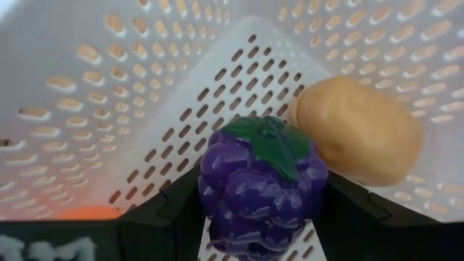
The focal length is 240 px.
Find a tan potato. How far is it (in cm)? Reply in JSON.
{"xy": [359, 138], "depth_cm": 9.6}
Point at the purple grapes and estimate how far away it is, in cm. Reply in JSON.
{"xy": [258, 189], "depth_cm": 6.8}
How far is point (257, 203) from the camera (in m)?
0.07
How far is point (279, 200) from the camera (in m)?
0.07
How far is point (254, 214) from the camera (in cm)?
6.8
